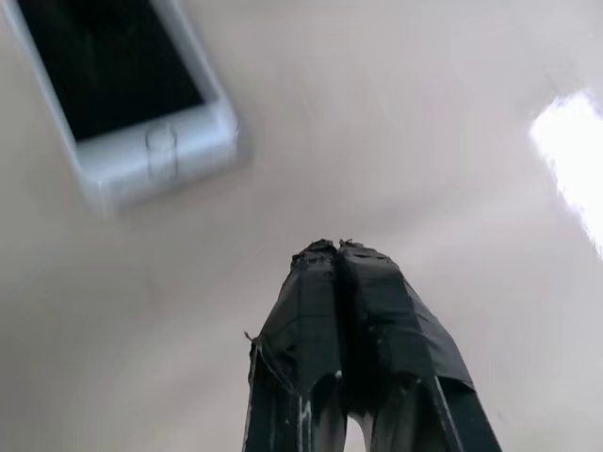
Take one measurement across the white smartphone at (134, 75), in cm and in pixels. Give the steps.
Real size: about 6.0 cm
Edges: (51, 111), (201, 48)
Size in pixels = sqrt((201 - 51)^2 + (111 - 48)^2) = 163 px
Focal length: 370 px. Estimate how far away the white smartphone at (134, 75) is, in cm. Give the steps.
Distance = focal length * real size / size in pixels = 370 * 6.0 / 163 = 13.6 cm
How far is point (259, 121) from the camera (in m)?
0.150
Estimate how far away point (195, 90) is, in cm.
14.3
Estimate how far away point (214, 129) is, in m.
0.142
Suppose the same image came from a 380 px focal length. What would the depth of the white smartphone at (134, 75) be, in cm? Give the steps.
Distance = focal length * real size / size in pixels = 380 * 6.0 / 163 = 14.0 cm
